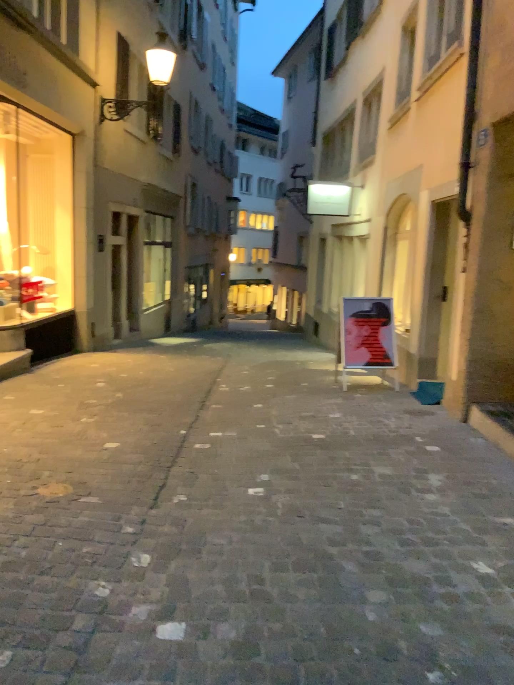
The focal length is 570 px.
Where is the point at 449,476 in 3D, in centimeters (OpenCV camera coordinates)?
(127, 93, 372)

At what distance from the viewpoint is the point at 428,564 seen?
2.60 m

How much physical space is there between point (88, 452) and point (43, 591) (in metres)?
1.71

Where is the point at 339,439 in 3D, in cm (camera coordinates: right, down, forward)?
(67, 83, 452)

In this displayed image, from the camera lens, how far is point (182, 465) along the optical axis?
12.5ft

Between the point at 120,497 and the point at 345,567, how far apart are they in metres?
1.35

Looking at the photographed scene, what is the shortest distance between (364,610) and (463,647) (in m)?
0.38

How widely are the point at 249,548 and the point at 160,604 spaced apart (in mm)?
586

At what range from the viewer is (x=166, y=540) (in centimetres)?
275

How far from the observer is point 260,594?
91.3 inches

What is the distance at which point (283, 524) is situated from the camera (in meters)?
2.98

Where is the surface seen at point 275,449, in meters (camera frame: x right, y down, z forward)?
(0.15, 0.86, 4.25)

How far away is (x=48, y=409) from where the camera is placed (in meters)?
4.93

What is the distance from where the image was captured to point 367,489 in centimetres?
348

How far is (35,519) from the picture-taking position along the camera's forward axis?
287 cm

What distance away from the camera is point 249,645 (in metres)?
2.00
